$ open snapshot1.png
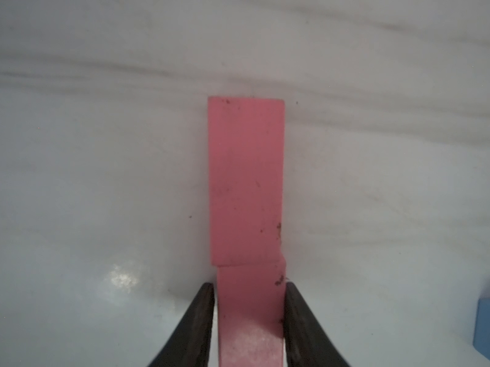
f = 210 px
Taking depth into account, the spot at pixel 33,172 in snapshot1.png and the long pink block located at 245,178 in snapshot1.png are 3.3 inches apart.
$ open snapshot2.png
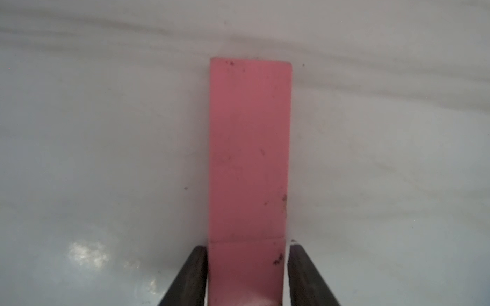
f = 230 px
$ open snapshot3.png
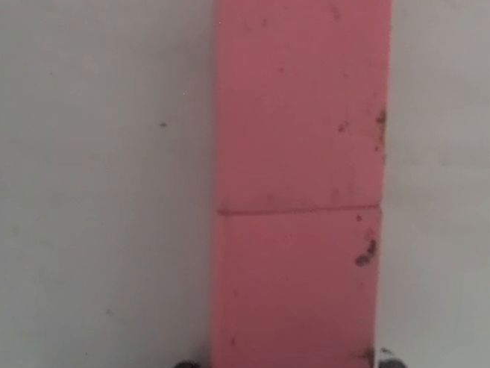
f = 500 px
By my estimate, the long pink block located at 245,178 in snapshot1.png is 2.9 inches from the camera.
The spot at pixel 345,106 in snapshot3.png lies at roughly 3.0 inches from the camera.
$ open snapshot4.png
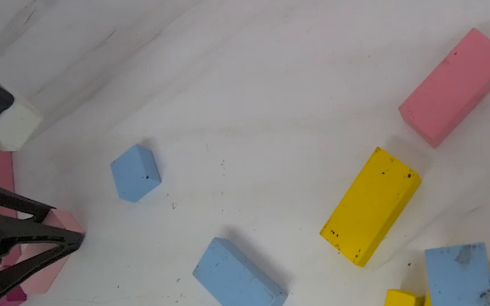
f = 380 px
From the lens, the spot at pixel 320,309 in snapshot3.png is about 3.3 inches away.
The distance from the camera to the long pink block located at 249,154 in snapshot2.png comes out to 3.1 inches.
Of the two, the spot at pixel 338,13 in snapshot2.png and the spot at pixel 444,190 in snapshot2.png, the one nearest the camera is the spot at pixel 338,13 in snapshot2.png.
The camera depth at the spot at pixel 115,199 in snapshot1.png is 3.4 inches.
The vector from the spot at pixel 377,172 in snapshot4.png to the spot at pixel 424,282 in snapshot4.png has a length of 2.6 inches.
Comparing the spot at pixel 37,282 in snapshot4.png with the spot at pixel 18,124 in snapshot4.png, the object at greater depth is the spot at pixel 37,282 in snapshot4.png.
